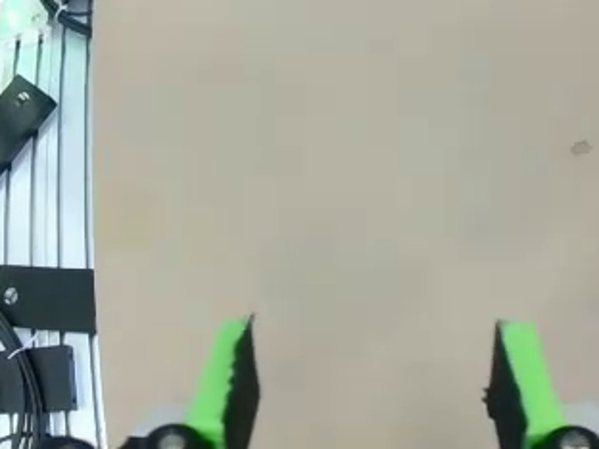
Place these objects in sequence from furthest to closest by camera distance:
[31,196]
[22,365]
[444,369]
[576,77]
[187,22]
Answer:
1. [31,196]
2. [22,365]
3. [187,22]
4. [576,77]
5. [444,369]

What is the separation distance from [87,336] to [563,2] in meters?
0.503

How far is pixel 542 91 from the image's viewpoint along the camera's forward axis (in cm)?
47.3

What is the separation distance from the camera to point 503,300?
1.424ft

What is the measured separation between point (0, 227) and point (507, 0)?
0.525m

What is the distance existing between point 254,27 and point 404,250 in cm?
21.0

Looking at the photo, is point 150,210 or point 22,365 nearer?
point 150,210

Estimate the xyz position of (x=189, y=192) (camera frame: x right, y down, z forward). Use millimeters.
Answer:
(-78, -22, 481)

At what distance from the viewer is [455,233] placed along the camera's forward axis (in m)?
0.452

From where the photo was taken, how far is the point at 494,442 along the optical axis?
0.408 m

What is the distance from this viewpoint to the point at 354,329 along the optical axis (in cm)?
44.0

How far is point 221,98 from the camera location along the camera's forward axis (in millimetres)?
500

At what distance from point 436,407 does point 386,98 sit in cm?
21.9

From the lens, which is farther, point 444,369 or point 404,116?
point 404,116

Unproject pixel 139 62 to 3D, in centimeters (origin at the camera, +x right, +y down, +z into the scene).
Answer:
(-12.7, -12.6, 51.9)

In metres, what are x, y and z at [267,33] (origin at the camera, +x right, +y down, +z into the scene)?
(-0.025, -0.147, 0.513)

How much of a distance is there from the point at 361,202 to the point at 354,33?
5.36 inches

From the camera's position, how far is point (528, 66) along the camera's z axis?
0.480 m

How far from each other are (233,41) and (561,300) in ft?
1.010

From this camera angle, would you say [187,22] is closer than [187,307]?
No

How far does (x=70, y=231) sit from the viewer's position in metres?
0.646

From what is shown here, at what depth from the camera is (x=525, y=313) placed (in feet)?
1.411

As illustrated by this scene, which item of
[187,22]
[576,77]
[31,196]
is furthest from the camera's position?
[31,196]
